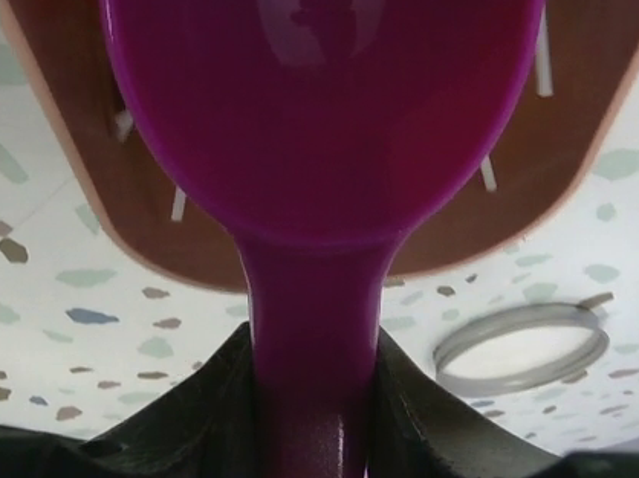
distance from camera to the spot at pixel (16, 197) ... 17 cm
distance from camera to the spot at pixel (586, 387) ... 37 cm
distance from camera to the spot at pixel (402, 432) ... 8 cm
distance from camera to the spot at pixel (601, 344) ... 30 cm
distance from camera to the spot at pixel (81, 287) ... 22 cm
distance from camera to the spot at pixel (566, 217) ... 22 cm
